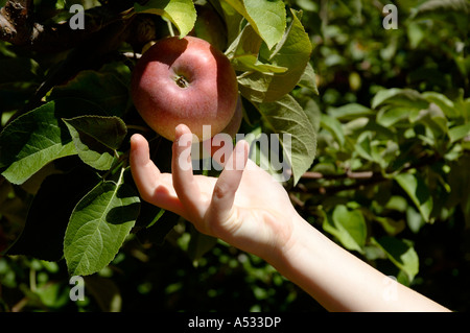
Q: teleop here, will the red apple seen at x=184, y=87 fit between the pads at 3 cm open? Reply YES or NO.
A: NO
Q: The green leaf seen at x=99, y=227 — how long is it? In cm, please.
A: It's 7.1 cm long.
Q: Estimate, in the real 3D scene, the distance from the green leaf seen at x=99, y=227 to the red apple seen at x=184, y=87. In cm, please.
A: 11.4 cm or so.
